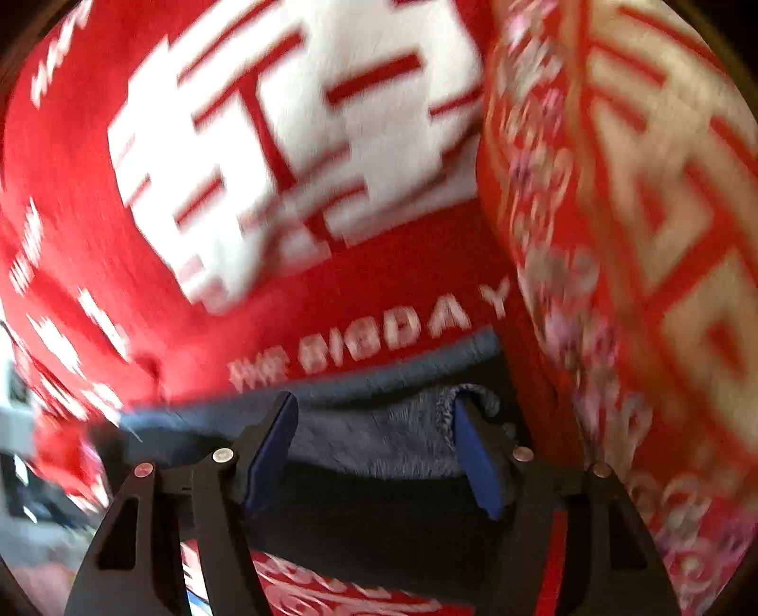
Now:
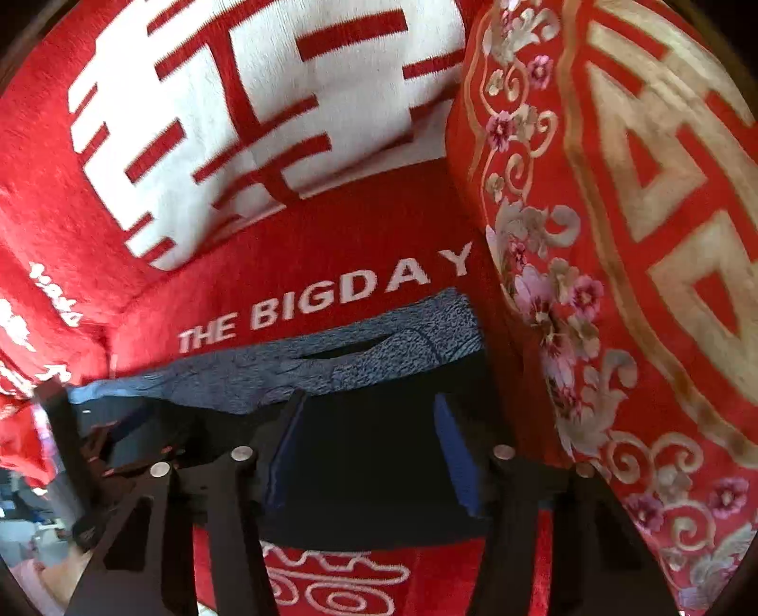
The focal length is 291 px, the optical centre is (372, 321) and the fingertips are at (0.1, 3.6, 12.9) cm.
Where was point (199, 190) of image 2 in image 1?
[245, 237]
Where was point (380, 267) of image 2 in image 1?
[422, 308]
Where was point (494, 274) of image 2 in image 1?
[528, 317]
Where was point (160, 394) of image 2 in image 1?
[211, 426]
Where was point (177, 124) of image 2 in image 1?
[218, 172]
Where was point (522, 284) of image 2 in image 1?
[551, 327]
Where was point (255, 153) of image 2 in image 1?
[295, 202]
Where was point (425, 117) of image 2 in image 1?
[455, 155]
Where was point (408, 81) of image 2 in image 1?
[434, 122]
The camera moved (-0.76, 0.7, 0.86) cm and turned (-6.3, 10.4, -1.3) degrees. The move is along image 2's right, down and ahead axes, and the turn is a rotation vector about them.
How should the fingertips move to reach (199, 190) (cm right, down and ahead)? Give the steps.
Match in image 1: (245, 237)
Lens distortion: too large to triangulate
Estimated depth ≈ 19.5 cm
Right of the camera ≈ -14.6 cm
Down from the camera ≈ -11.1 cm
From the fingertips = (right, down, depth) - fingertips = (-14.6, -11.1, 19.5) - (0.1, 3.6, 12.9) = (-14.7, -14.7, 6.6) cm
Between the fingers? no
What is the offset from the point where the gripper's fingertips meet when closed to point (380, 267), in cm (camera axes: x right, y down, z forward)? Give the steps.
Match in image 1: (422, 308)
Lens distortion: small
Corrected for the turn = (422, 308) rotated by (6.3, -10.4, 1.3) degrees = (370, 277)
Disparity in x = 370 - 380 = -10 px
Pixels from centre = 370 - 372 = -2 px
Depth = (focal length · move right - pixels from centre · move ahead) / disparity = (291 · (-0.76) - (-2) · 0.86) / (-10) = (-221.16 - (-1.72)) / (-10) = -219.44 / (-10) = 21.9 cm
Right of the camera = (x - centre x) · depth / focal length = (380 - 372) · 21.9 / 291 = 0.6 cm
Down from the camera = (y - centre y) · depth / focal length = (267 - 321) · 21.9 / 291 = -4.1 cm
From the fingertips = (right, down, depth) - fingertips = (0.6, -4.1, 21.9) - (0.1, 3.6, 12.9) = (0.5, -7.7, 9.0) cm
Between the fingers? no
